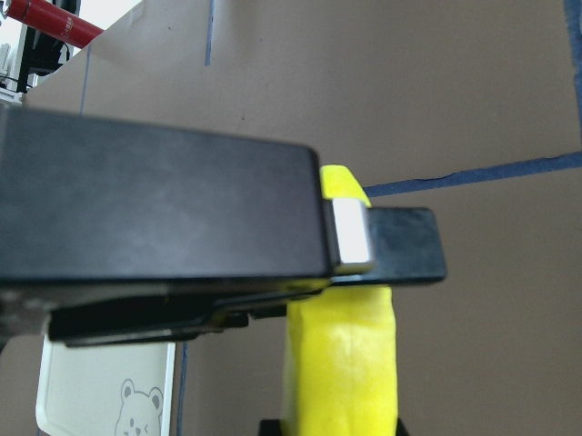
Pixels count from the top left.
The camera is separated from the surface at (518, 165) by 11 in.
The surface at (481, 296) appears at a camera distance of 11 in.
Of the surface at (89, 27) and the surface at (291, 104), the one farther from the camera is the surface at (89, 27).
